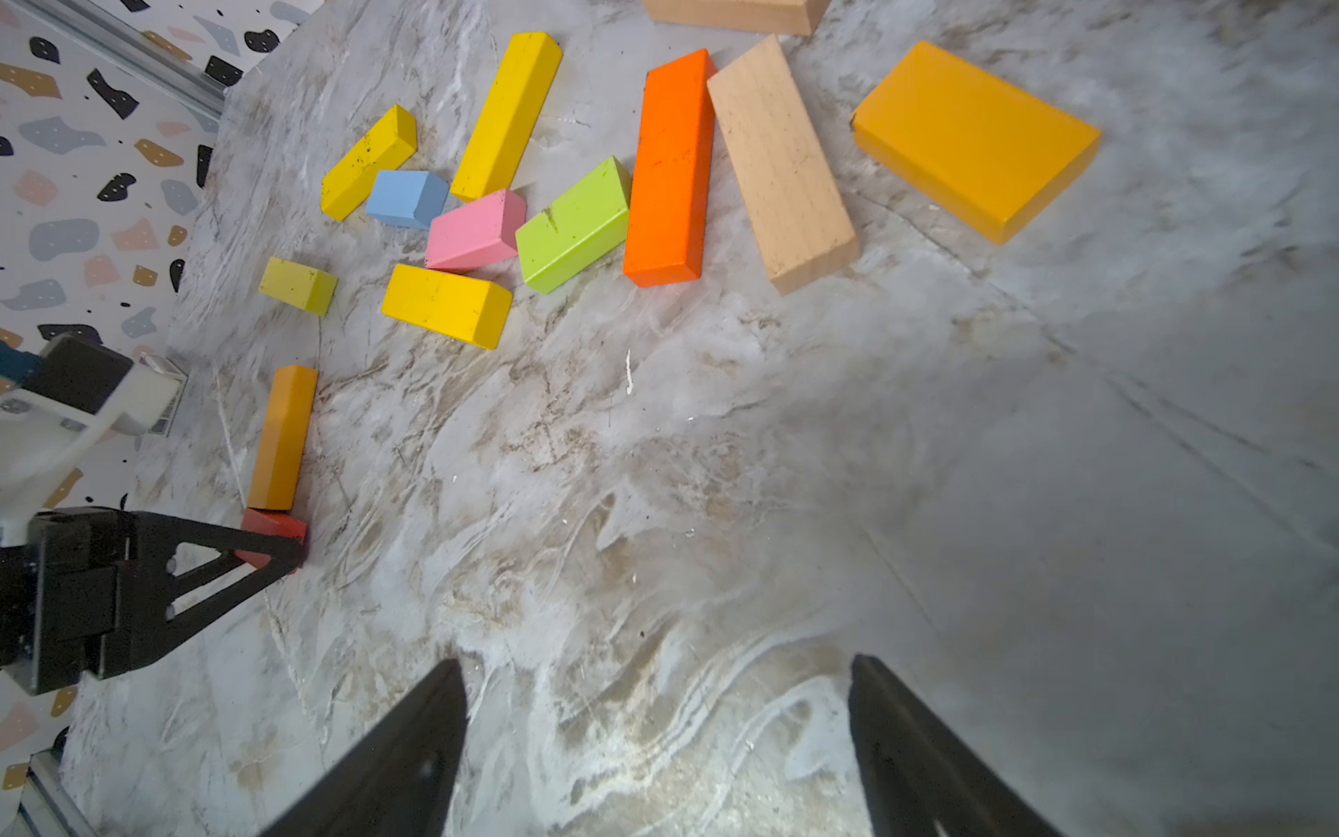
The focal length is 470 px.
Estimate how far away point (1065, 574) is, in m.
0.118
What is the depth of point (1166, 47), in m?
0.128
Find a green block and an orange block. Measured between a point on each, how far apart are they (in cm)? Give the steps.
Green block: pixel (565, 239), depth ≈ 21.0 cm
Orange block: pixel (667, 224), depth ≈ 18.3 cm
Offset across the image ≈ 4.5 cm
Depth offset = 21.0 - 18.3 = 2.7 cm
Total distance = sqrt(offset across the image^2 + depth offset^2) = sqrt(4.5^2 + 2.7^2) = 5.2 cm
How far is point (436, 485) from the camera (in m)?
0.244
